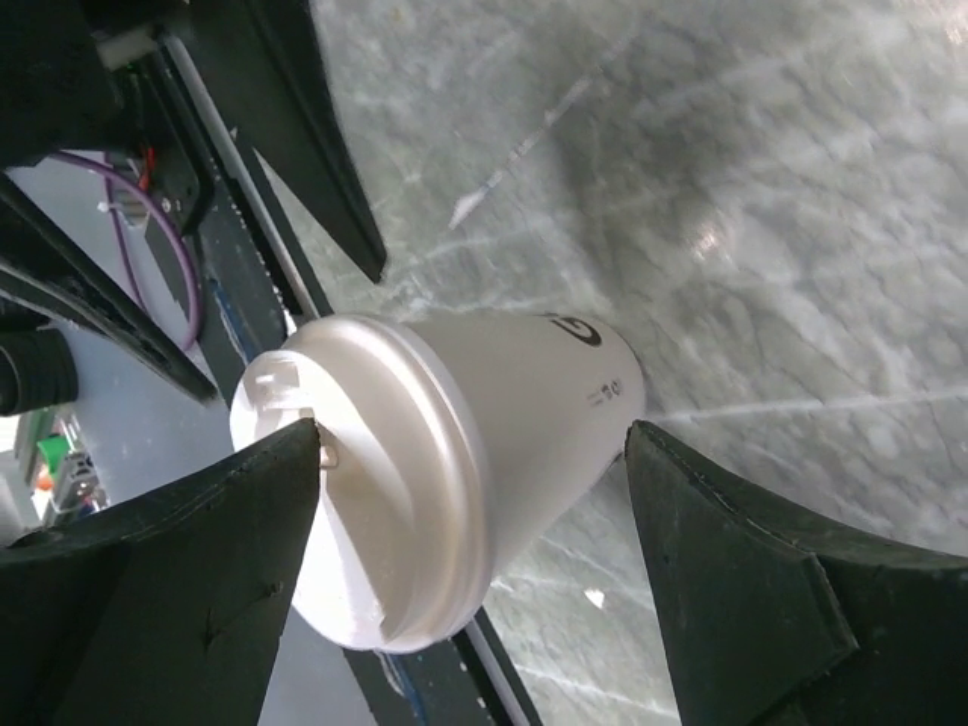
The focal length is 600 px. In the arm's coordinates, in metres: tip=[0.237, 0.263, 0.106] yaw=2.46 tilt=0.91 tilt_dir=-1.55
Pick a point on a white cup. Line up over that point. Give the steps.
White cup: at (469, 427)
Where the gripper would land: (473, 433)
Error right in the image: about 0.012 m
Error up in the image: about 0.008 m
Image right, in the arm's axes = (cos(yaw), sin(yaw)) = (cos(2.46), sin(2.46)) = (-0.777, 0.630)
Image up, in the arm's axes = (-sin(yaw), cos(yaw)) = (-0.630, -0.777)
Move = error right * image right + error up * image up = 0.012 * (-0.777, 0.630) + 0.008 * (-0.630, -0.777) = (-0.014, 0.001) m
Goal = tip + move = (0.237, 0.263) + (-0.014, 0.001) = (0.223, 0.264) m
Distance to move = sqrt((-0.014)^2 + 0.001^2) = 0.014 m
Lined up before moving (within 0.02 m)? 0.014 < 0.02, so yes
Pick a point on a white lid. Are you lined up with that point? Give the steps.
White lid: at (395, 575)
Where the gripper would land: (473, 433)
Error right in the image: about 0.004 m
Error up in the image: about -0.022 m
Image right, in the arm's axes = (cos(yaw), sin(yaw)) = (cos(2.46), sin(2.46)) = (-0.777, 0.630)
Image up, in the arm's axes = (-sin(yaw), cos(yaw)) = (-0.630, -0.777)
Move = error right * image right + error up * image up = 0.004 * (-0.777, 0.630) + (-0.022) * (-0.630, -0.777) = (0.011, 0.020) m
Goal = tip + move = (0.237, 0.263) + (0.011, 0.020) = (0.248, 0.283) m
Distance to move = sqrt(0.011^2 + 0.020^2) = 0.023 m
Lined up (within 0.02 m)? 0.023 >= 0.02, so no
